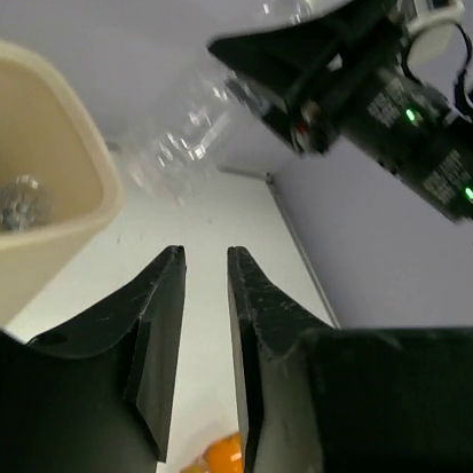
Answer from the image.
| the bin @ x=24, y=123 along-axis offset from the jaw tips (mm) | 254 |
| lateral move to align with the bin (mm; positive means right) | -186 |
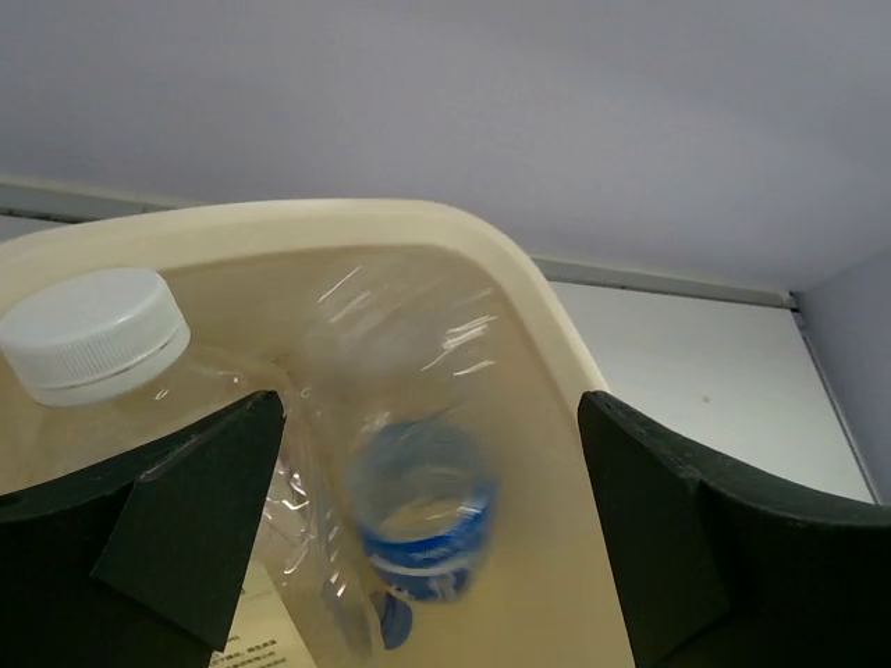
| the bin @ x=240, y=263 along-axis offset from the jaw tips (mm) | 50 |
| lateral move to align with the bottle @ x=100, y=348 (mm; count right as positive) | -77 |
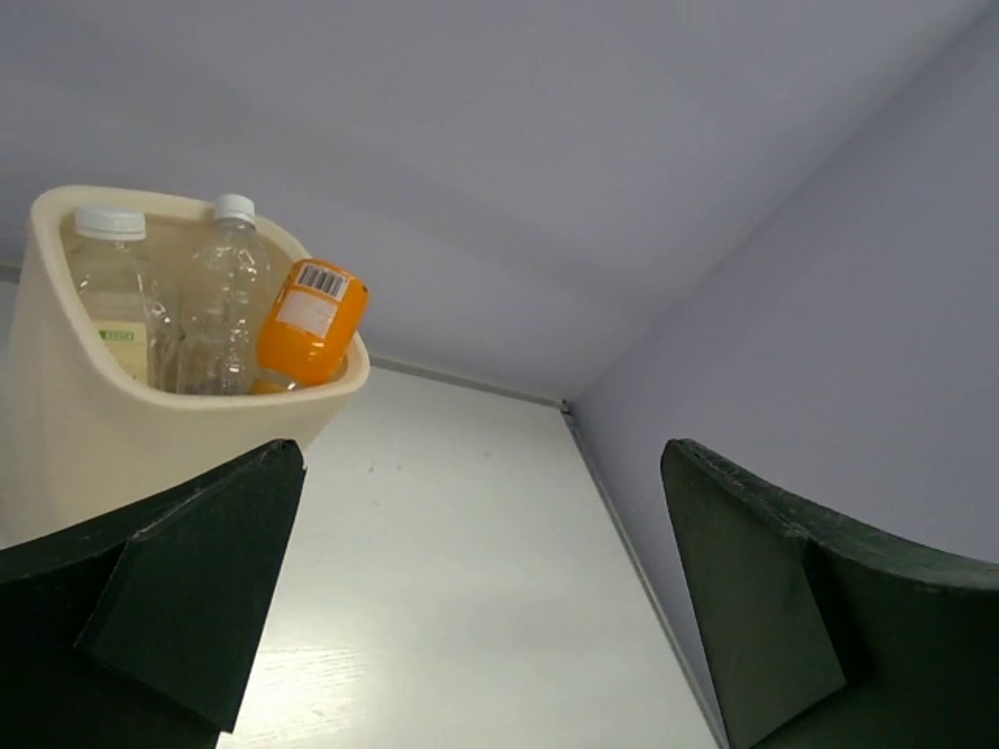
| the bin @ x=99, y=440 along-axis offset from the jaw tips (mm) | 114 |
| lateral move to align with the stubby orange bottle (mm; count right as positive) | -129 |
